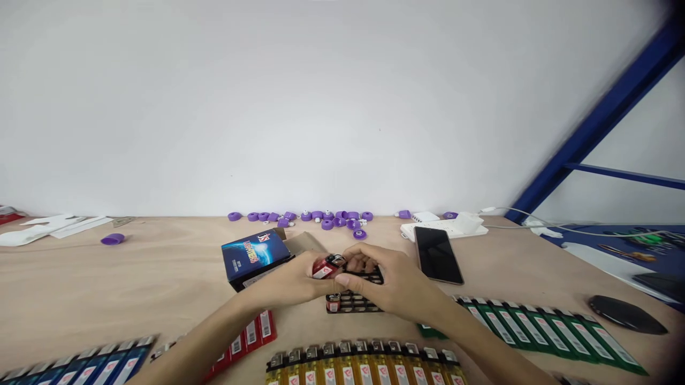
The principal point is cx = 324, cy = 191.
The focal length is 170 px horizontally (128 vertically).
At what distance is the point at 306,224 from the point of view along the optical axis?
55.5cm

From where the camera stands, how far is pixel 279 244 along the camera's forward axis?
0.375 metres

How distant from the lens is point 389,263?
0.193m

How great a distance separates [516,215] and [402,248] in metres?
0.471

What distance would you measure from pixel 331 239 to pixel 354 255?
25.2 centimetres

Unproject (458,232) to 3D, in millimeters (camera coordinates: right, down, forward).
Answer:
(382, 155, 471)

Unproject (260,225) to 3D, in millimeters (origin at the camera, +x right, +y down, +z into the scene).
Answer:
(-218, 159, 571)

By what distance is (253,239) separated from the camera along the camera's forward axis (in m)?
0.394

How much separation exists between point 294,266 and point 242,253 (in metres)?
0.196

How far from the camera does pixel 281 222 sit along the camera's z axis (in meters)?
0.533

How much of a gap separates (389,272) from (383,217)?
41.8 centimetres

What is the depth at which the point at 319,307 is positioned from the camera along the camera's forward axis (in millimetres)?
308

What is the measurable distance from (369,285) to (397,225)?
410 mm

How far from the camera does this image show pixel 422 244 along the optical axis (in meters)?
1.318

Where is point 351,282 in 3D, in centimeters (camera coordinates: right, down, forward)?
(3.2, 13.9, 19.0)

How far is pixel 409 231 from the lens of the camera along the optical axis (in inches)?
18.65

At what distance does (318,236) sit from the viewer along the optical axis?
1.625ft
